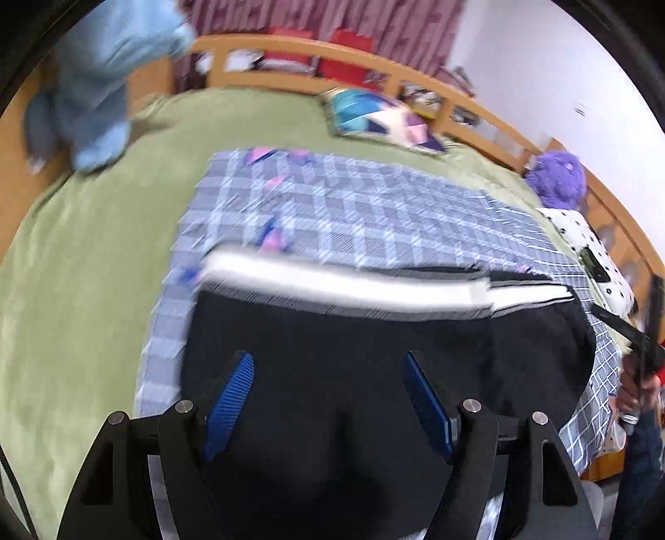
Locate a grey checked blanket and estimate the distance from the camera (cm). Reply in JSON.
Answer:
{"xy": [374, 216], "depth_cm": 33.8}

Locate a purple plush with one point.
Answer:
(557,178)

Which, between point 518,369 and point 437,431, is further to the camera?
point 518,369

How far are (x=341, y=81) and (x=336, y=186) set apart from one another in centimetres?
150.3

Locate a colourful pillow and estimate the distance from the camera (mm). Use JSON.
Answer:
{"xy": [378, 121], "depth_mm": 564}

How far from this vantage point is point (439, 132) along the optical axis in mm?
901

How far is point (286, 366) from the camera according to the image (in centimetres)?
17.9

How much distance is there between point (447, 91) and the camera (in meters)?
0.729

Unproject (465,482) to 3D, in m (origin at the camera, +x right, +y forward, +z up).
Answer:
(0.033, 0.042, -0.047)

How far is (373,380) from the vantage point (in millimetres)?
189

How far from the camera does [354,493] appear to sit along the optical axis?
0.130 m

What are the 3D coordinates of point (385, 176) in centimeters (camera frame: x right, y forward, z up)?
(10.9, 44.7, 21.3)

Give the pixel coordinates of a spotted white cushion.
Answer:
[592, 246]

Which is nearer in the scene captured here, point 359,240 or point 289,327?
point 289,327

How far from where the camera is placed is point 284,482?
0.418ft

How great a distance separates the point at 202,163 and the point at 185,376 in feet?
1.155

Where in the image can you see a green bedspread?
[83, 270]

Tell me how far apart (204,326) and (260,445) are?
9.5cm

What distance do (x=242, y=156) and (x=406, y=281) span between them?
343mm

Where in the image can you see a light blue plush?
(96,104)

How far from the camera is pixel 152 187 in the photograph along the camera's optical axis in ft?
0.963

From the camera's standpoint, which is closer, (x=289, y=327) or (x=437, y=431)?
(x=437, y=431)

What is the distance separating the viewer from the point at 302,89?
2.340ft
